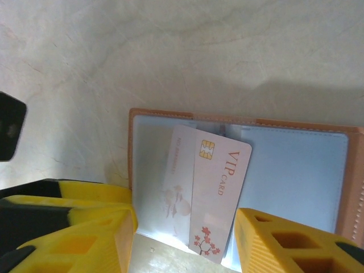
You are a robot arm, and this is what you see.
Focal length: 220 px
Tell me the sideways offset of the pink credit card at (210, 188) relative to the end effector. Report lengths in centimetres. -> right 1.9
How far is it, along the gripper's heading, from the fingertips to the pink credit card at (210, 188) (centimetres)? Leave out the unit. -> 4.8
